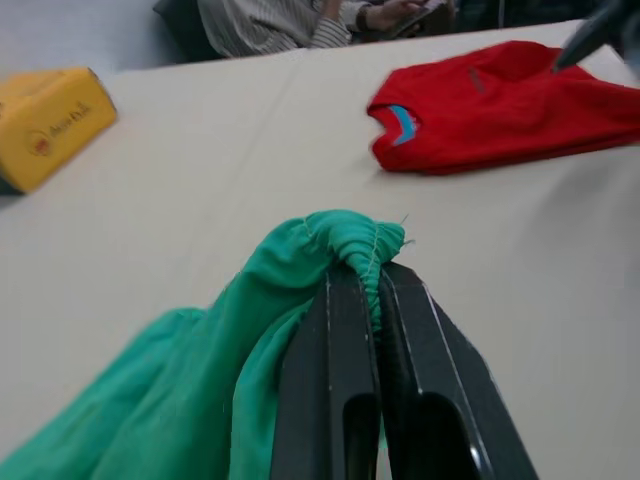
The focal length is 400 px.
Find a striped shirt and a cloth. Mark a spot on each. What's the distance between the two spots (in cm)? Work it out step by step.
Striped shirt: at (243, 27), depth ≈ 92.9 cm
Cloth: at (490, 107), depth ≈ 37.8 cm
Difference across the image ≈ 51.2 cm
Depth difference = 92.9 − 37.8 = 55.1 cm
Distance = √(difference across the image² + depth difference²) = √(51.2² + 55.1²) = 75.2 cm
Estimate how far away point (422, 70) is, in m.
0.480
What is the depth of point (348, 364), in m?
0.061
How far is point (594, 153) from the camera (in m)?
0.341
